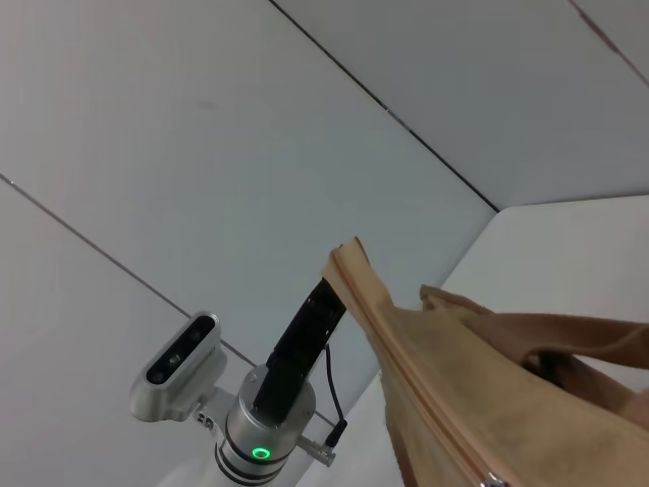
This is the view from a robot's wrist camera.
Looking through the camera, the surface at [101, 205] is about 80 centimeters away.
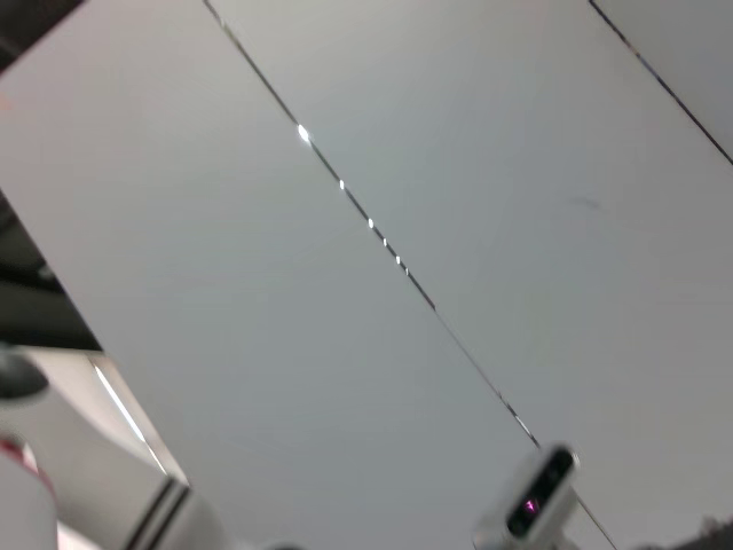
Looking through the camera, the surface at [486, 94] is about 91 centimeters away.
